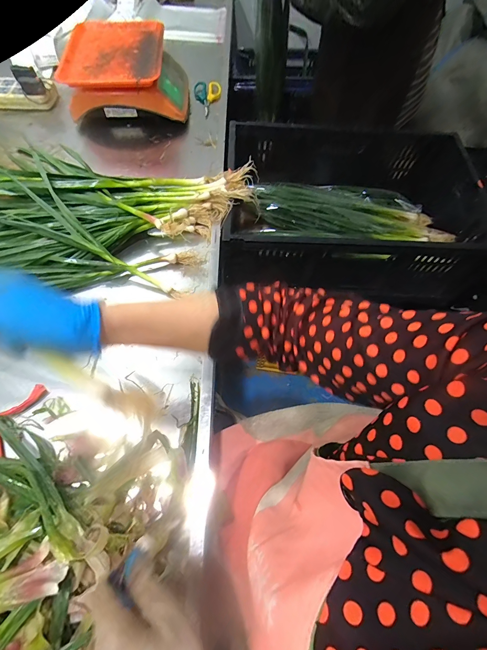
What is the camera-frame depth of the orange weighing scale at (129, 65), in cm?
78.6
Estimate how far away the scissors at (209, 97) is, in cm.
84.2
